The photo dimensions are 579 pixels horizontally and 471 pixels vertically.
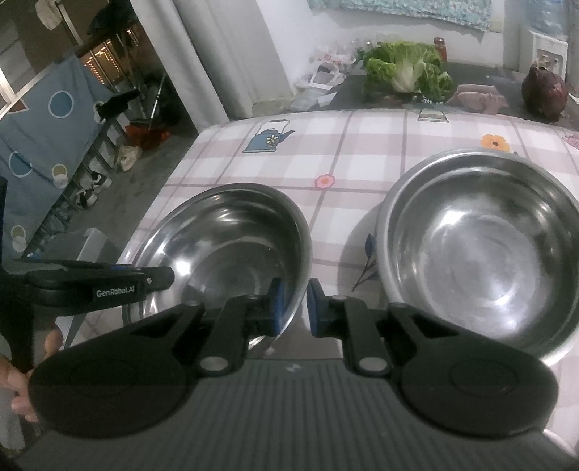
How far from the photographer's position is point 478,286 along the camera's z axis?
0.157 metres

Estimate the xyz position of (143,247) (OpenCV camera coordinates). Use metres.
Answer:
(-0.126, 0.022, 0.203)

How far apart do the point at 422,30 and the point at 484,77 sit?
4.454 feet

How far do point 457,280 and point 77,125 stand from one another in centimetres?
239.9

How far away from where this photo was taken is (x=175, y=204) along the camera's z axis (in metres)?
0.340

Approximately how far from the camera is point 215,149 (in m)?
0.393

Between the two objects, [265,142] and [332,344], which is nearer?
[332,344]

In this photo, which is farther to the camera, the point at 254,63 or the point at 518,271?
the point at 254,63

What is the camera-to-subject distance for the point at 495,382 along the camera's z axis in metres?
0.039

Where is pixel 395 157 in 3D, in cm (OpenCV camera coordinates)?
(10.8, -6.8, 26.6)

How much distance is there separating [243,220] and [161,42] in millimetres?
1407

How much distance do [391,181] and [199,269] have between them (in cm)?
19.4

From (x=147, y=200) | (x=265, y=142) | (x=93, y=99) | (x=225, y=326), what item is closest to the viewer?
(x=225, y=326)

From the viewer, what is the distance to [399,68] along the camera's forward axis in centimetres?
39.0

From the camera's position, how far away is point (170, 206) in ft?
1.125

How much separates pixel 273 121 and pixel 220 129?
0.103 meters

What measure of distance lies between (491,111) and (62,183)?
95.69 inches

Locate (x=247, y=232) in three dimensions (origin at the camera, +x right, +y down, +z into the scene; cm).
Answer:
(-3.7, 0.9, 21.6)

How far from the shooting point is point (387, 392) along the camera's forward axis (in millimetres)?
46

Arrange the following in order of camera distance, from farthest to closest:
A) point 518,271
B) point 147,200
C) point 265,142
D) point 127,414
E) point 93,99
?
point 93,99 > point 147,200 > point 265,142 > point 518,271 > point 127,414

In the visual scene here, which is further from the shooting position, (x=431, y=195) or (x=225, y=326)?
(x=431, y=195)

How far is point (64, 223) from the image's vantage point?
1633mm

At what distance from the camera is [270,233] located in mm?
205
